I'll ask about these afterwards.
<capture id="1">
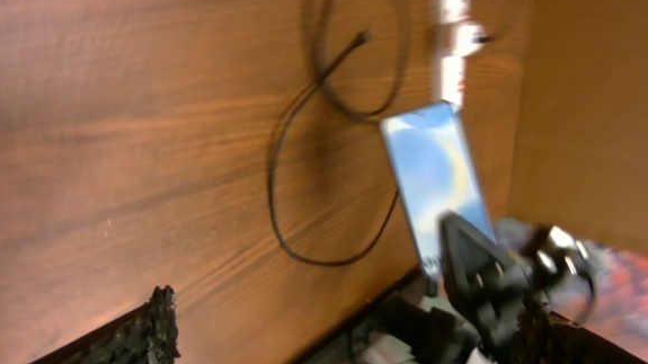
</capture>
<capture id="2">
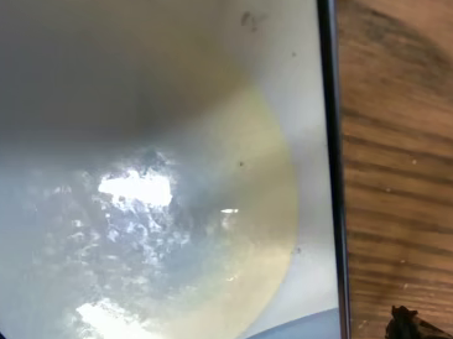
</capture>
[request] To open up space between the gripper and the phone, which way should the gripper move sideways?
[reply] Right
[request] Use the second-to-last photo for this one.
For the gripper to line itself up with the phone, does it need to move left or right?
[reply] Right
